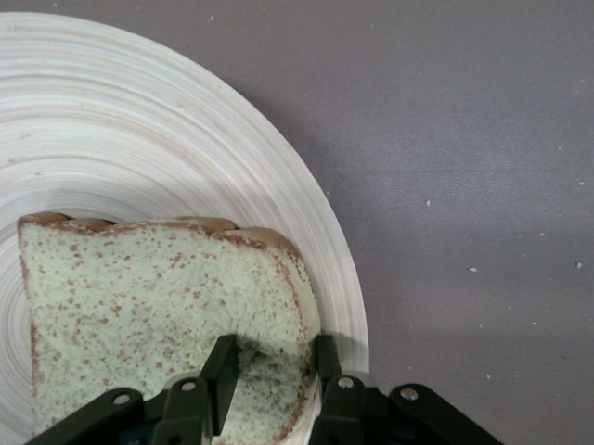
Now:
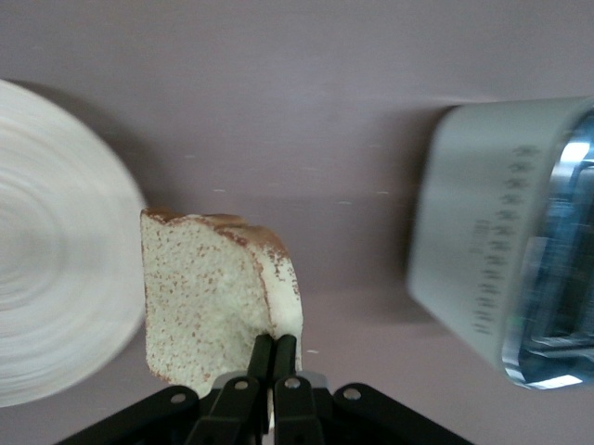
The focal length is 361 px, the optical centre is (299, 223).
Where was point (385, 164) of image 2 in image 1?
out of view
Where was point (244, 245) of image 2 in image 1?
moved
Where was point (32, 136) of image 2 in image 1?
[185, 150]
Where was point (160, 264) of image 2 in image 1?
moved
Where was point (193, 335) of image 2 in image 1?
moved
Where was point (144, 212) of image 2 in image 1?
moved
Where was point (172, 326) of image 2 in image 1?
moved
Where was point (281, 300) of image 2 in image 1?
moved
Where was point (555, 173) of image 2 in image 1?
out of view
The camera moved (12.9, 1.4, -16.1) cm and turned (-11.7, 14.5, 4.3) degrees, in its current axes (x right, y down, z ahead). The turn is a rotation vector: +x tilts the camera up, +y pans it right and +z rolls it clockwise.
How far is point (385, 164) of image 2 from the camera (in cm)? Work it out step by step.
Match in image 1: out of view, so can't triangulate
Depth by eye ≈ 40.7 cm
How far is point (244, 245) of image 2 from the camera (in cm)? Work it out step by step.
Match in image 1: it moved, so can't triangulate
Depth by eye ≈ 15.8 cm
